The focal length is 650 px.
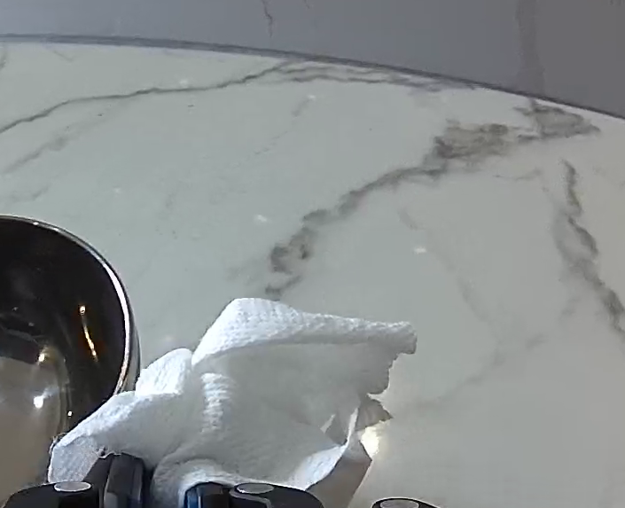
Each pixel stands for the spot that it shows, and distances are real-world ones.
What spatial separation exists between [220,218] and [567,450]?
7.69 inches

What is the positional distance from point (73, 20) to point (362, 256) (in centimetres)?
143.9

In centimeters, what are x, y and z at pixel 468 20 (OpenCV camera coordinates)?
(33.8, -47.5, 129.2)

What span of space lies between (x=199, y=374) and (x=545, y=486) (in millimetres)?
155

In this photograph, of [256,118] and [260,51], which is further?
[260,51]

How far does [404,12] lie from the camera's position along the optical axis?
131.9 centimetres

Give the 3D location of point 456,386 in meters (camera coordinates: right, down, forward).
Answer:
(0.058, 0.051, 0.255)

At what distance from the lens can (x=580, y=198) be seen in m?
0.358

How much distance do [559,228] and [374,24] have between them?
111.8 cm

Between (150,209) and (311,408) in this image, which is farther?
(150,209)

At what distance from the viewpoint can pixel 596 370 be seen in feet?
0.867

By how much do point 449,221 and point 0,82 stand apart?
34.1 centimetres

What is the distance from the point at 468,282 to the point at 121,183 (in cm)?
18.9

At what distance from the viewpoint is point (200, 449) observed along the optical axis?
0.393 ft

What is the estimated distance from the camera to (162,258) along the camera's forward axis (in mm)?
304

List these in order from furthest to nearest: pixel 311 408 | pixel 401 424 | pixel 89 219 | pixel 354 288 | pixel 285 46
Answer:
pixel 285 46 → pixel 89 219 → pixel 354 288 → pixel 401 424 → pixel 311 408

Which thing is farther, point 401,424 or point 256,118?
point 256,118

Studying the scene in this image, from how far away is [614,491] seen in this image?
22.0 centimetres

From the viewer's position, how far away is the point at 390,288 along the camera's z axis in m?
0.295

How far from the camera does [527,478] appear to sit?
0.736ft

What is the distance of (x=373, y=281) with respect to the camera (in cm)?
29.8

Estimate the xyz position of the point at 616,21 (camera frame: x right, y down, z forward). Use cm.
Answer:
(64.0, -46.7, 119.7)

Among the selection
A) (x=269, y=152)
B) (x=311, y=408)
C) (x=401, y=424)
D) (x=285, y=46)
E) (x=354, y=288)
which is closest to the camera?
(x=311, y=408)
